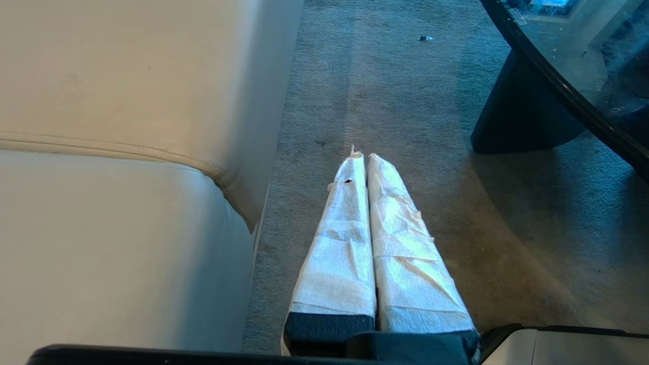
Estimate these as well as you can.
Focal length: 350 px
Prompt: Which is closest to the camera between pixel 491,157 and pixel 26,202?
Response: pixel 26,202

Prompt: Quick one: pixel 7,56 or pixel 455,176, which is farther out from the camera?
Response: pixel 455,176

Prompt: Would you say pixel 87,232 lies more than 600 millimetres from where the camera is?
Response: no

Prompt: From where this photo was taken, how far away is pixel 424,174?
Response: 768 millimetres

